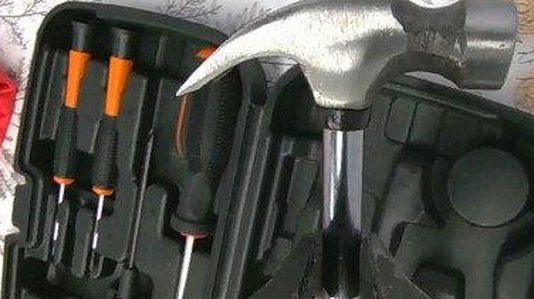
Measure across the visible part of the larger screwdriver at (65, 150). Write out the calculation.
Real size: about 13.7 cm
Opposite edges: (53, 251), (82, 22)
Size in the image = sqrt((82 - 53)^2 + (251 - 22)^2) = 231 px
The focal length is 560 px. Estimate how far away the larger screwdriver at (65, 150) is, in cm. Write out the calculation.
Distance from the camera = focal length * real size / size in the image = 560 * 13.7 / 231 = 33.2 cm
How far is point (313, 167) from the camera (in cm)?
26.1
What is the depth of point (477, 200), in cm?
24.5
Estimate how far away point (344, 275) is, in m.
0.137
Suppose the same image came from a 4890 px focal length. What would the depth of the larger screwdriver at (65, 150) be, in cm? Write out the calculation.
Distance from the camera = focal length * real size / size in the image = 4890 * 13.7 / 231 = 290.0 cm
